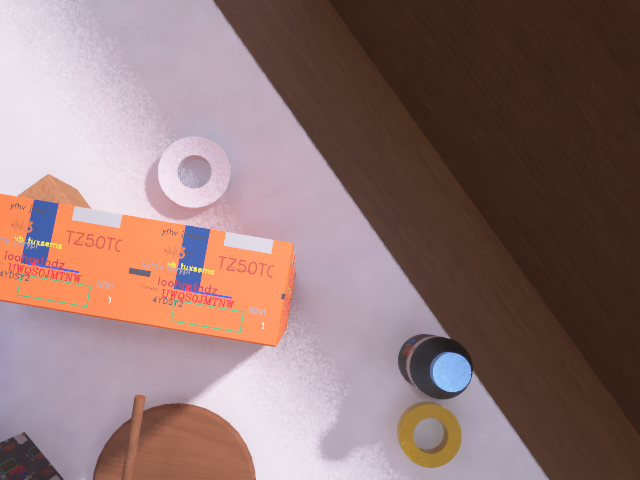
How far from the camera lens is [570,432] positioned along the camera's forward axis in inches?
56.81

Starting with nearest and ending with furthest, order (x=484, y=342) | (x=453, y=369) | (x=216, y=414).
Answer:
(x=453, y=369), (x=216, y=414), (x=484, y=342)

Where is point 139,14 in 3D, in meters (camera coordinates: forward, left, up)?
(0.677, 0.177, 0.222)

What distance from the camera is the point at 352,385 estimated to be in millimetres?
647

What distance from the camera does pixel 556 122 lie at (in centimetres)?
95.0

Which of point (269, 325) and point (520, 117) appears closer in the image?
point (269, 325)

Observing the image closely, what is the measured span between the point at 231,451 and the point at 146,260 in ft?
1.041

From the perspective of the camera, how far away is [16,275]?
361 mm

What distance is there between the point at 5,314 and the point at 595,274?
903 millimetres

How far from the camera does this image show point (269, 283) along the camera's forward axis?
1.197 feet

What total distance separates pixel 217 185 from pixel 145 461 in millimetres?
259

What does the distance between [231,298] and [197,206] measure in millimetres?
292

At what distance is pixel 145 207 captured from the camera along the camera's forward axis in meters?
0.658

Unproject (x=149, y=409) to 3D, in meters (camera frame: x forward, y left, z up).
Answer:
(0.628, 0.156, -0.155)

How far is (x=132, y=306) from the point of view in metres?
0.362

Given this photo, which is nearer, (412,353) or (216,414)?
(412,353)

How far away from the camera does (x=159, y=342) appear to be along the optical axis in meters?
0.646
